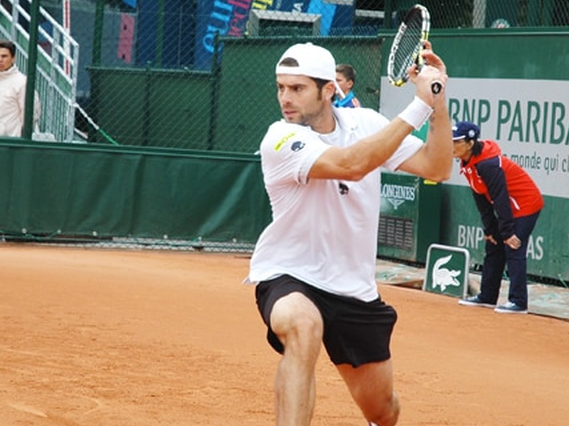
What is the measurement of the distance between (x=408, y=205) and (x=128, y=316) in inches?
222

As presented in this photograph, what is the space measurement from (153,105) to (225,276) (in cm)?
799

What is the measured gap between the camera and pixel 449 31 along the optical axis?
15.9 m

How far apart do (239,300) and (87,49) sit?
17327 mm

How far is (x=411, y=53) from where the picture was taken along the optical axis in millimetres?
6270

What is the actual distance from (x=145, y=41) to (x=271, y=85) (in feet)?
20.3

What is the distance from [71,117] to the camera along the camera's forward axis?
18.7 meters

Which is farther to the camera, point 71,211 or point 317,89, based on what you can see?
point 71,211

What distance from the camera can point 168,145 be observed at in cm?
2146

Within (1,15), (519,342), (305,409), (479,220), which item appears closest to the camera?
(305,409)

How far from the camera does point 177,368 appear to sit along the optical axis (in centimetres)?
871

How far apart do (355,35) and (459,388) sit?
36.7 feet

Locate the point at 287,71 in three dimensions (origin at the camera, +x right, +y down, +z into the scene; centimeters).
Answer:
(1, -57, 557)

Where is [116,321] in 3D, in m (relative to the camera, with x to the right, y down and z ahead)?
(-1.28, 0.83, 10.59)

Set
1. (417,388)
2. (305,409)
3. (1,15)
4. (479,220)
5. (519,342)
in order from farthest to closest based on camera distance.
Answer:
1. (1,15)
2. (479,220)
3. (519,342)
4. (417,388)
5. (305,409)

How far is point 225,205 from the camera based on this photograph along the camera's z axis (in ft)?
55.7

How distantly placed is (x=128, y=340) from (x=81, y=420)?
9.01 ft

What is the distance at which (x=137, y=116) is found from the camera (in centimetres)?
2211

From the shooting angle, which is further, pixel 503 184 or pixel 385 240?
pixel 385 240

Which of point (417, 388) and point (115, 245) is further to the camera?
point (115, 245)

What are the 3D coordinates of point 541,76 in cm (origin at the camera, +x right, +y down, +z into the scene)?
(270, -143, 1438)

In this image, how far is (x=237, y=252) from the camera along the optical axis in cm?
1719

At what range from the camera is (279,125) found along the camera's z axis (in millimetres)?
5580
